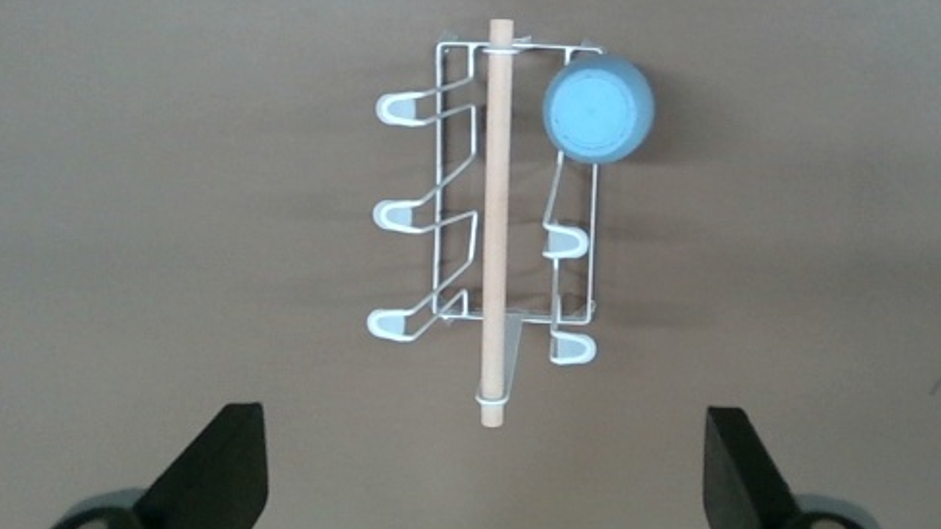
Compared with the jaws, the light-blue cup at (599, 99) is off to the right.
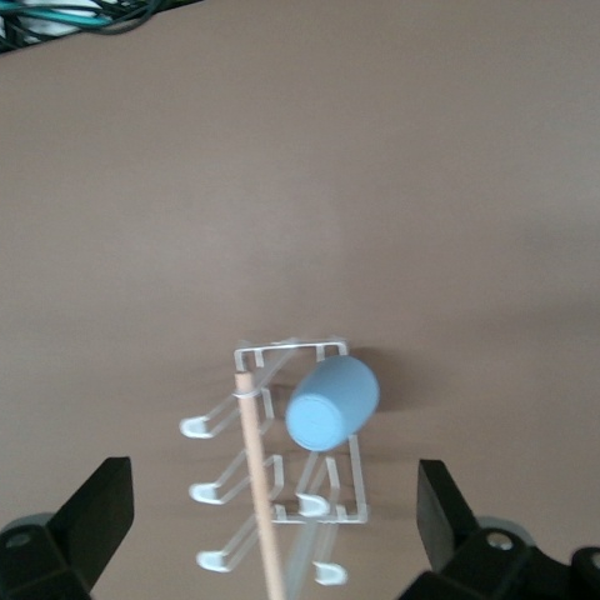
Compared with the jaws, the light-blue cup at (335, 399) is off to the right.
